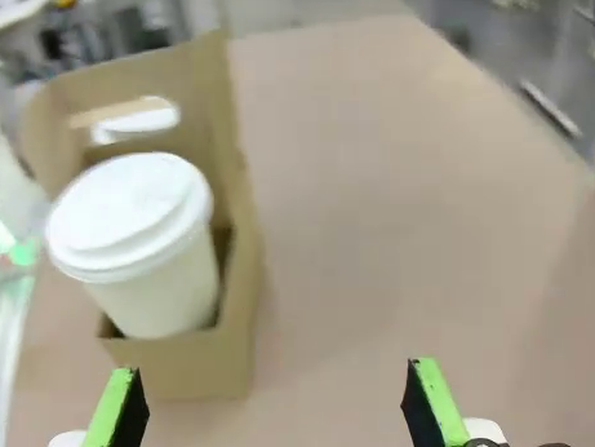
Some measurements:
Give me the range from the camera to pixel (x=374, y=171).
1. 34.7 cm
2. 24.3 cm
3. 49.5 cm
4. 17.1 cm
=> 3
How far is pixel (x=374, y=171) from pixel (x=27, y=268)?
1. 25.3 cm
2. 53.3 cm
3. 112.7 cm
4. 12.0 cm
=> 2
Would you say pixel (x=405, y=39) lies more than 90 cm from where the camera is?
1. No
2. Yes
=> 1
